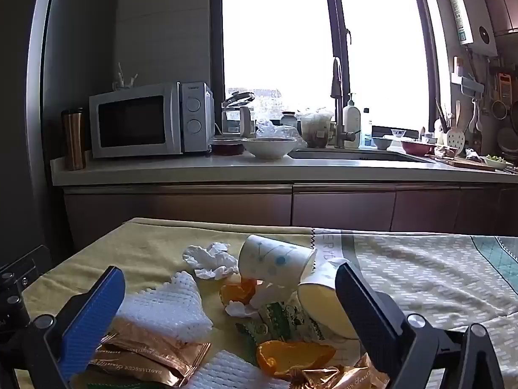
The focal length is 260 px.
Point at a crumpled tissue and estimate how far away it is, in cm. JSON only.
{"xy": [210, 260], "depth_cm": 34.6}
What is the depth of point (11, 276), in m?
0.100
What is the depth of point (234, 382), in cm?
16.9
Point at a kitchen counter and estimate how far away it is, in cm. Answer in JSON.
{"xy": [269, 167], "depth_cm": 68.6}
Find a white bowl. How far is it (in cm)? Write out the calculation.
Position in the image: (267, 146)
Opposite edges: (245, 149), (293, 149)
Size in pixels = 293 - 245 = 48 px
Actual size ~ 15.6 cm
Depth = focal length * actual size / size in pixels = 260 * 15.6 / 48 = 84.5 cm
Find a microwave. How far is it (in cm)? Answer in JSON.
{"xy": [150, 119], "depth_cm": 83.6}
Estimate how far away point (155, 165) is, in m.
0.746
